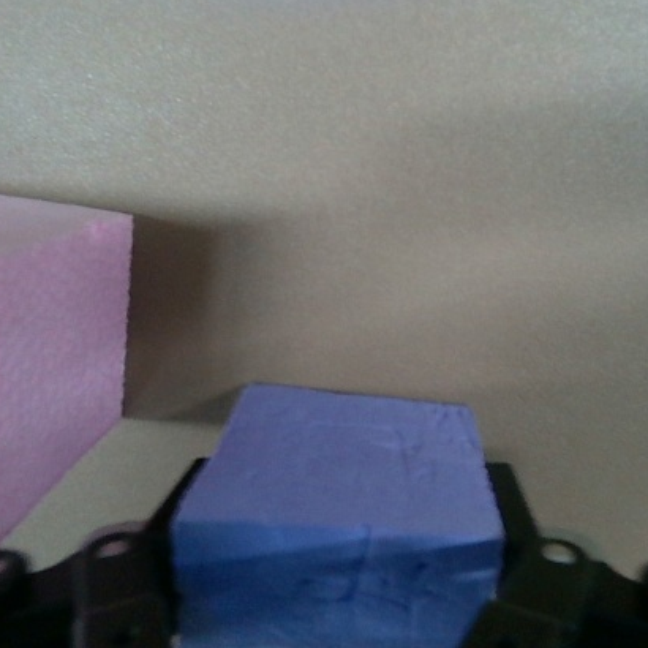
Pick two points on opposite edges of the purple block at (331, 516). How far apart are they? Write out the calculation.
Physical size ≈ 6.1 cm
Edge pixels: (176, 516), (498, 516)
Size in pixels = 498 - 176 = 322 px
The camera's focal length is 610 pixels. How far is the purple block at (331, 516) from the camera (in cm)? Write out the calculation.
Distance from the camera = focal length · physical size / size in pixels = 610 · 6.1 / 322 = 11.6 cm
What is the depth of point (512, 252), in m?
0.160
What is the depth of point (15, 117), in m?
0.155
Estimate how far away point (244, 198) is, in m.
0.159
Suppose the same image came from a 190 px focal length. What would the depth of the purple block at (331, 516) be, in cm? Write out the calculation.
Distance from the camera = focal length · physical size / size in pixels = 190 · 6.1 / 322 = 3.6 cm
